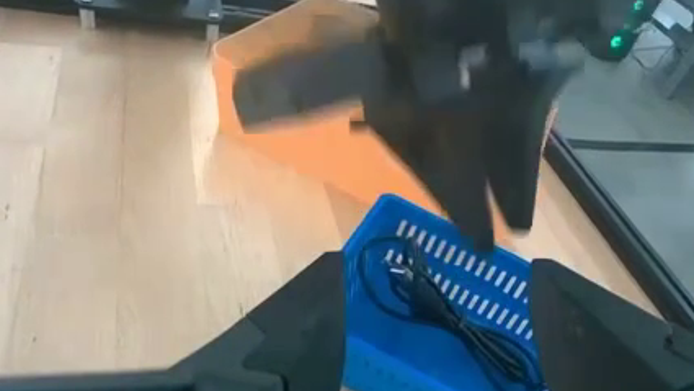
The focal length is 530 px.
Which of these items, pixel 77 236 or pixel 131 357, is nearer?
pixel 131 357

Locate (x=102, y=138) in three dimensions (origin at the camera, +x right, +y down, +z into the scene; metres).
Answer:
(-0.174, -0.041, 0.400)

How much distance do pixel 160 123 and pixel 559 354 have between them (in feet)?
1.28

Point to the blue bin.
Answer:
[435,388]

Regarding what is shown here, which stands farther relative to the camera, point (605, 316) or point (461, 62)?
point (461, 62)

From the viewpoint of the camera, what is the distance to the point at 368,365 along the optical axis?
262mm

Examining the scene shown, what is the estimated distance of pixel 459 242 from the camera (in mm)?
328

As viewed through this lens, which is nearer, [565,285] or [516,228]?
[565,285]

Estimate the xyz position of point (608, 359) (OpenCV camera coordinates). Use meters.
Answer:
(0.037, 0.023, 0.072)

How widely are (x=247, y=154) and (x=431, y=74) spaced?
0.850 feet

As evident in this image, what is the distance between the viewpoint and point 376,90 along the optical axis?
16.8cm

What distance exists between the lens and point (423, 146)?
220 mm

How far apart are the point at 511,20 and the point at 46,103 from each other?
359 mm

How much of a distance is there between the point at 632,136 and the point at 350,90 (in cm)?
266.6

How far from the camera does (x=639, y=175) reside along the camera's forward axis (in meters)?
2.17

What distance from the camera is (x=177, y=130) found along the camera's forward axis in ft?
1.40

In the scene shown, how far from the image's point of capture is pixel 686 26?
297.9 cm

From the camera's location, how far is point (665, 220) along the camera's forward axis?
6.470ft
